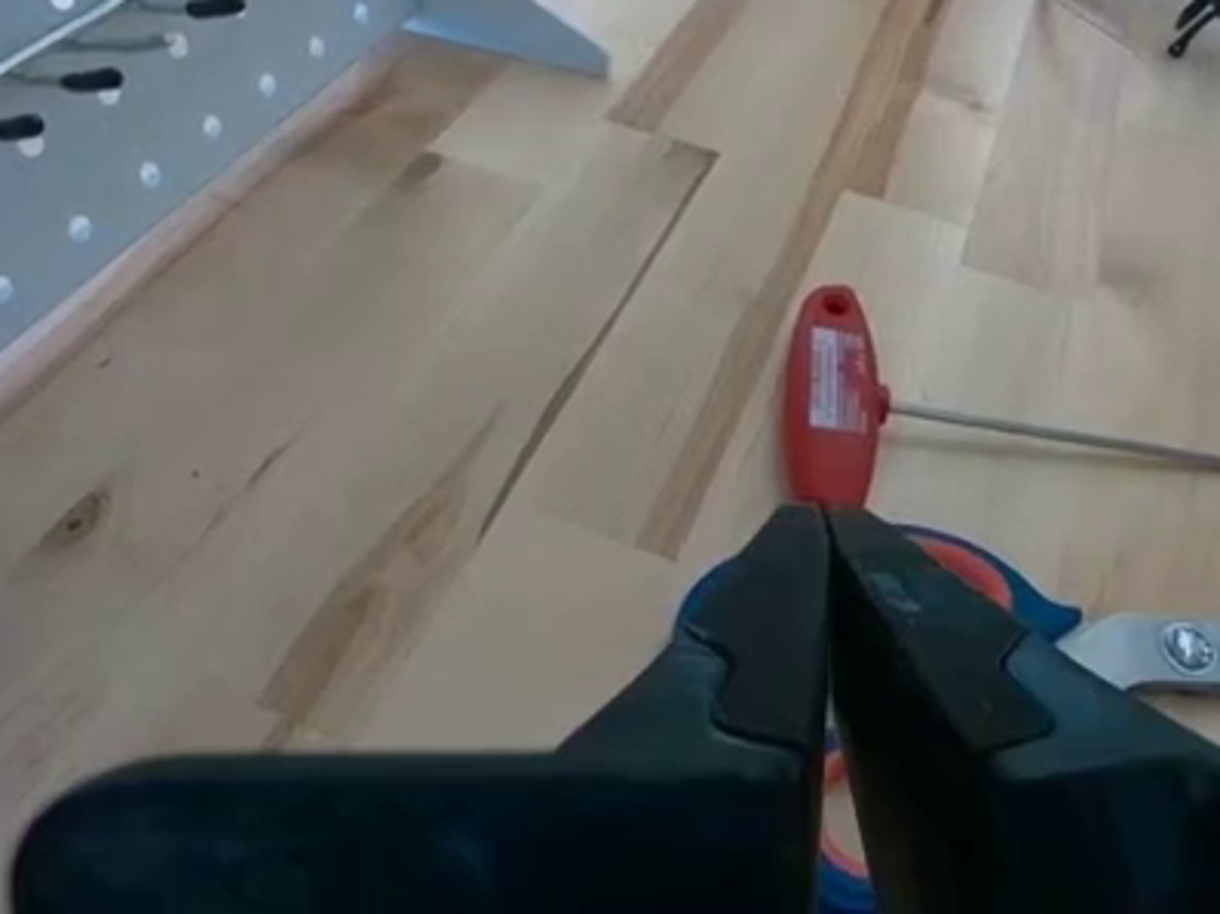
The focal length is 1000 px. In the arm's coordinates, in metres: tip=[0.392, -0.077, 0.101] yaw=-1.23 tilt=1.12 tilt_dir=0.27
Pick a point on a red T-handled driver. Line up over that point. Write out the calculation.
Red T-handled driver: at (838, 406)
Going straight down, the gripper lands at: (702, 870)
Offset right in the picture ≈ 0.029 m
Offset up in the picture ≈ 0.104 m
Picture right, in the arm's axes = (cos(yaw), sin(yaw)) = (cos(-1.23), sin(-1.23)) = (0.334, -0.942)
Picture up, in the arm's axes = (-sin(yaw), cos(yaw)) = (0.942, 0.334)
Move = offset right · picture right + offset up · picture up = 0.029 · (0.334, -0.942) + 0.104 · (0.942, 0.334) = (0.108, 0.007) m
New position = tip + move = (0.392, -0.077) + (0.108, 0.007) = (0.500, -0.070) m
Length of the move = √(0.108² + 0.007²) = 0.108 m
Lined up already (within 0.02 m)? 0.108 ≥ 0.02, so no
